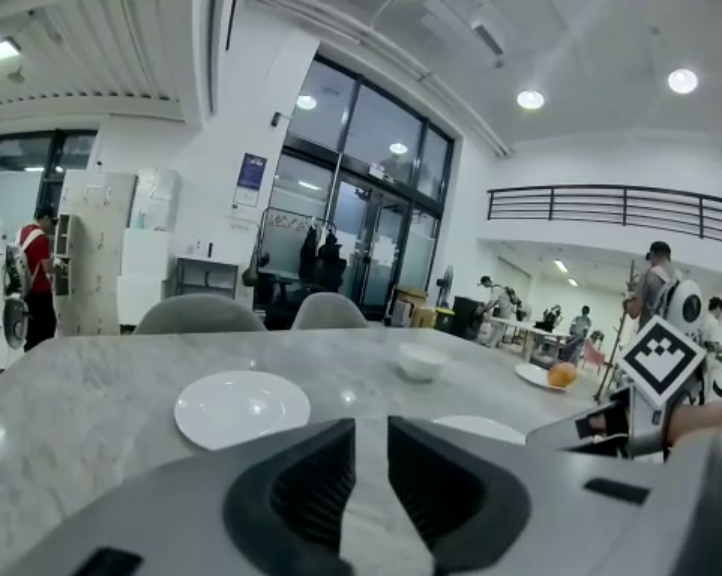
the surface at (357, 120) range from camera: 11.8 feet
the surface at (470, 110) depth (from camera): 12.6 feet
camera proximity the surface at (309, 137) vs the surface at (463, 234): the surface at (309, 137)
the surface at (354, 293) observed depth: 13.2 feet
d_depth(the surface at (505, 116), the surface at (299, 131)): 2.4 feet
